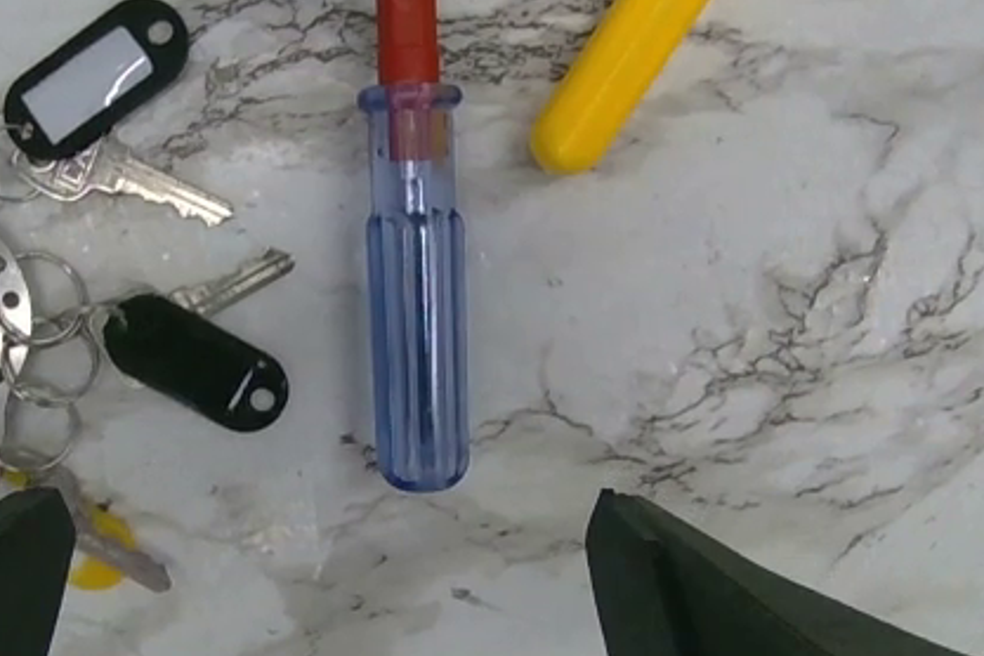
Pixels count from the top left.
- I need the length of the black tag near column 164, row 345. (Unit: cm)
= 4.7
- the black tag near column 164, row 345 how wide
(Unit: cm)
= 2.1
- Depth reading at the black tag near column 164, row 345 in cm?
= 22.9
